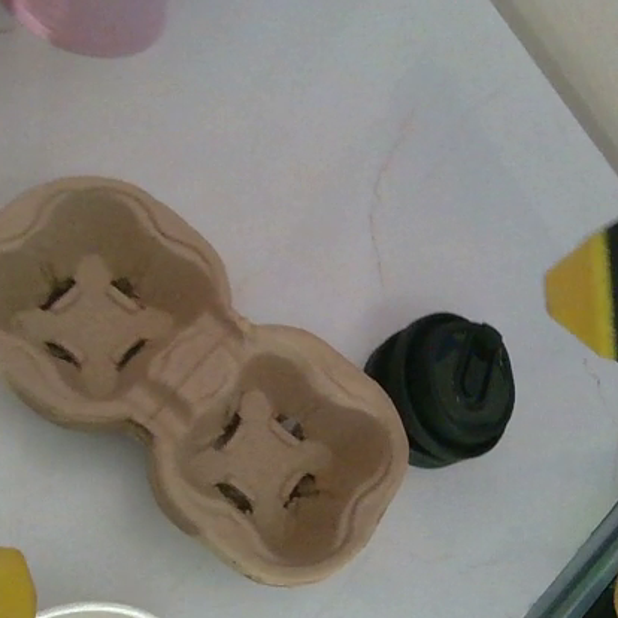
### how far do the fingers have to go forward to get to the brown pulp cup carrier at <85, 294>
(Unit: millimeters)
209 mm.

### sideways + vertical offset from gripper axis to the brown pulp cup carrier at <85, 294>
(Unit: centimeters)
Left by 11.8 cm / down by 2.7 cm.

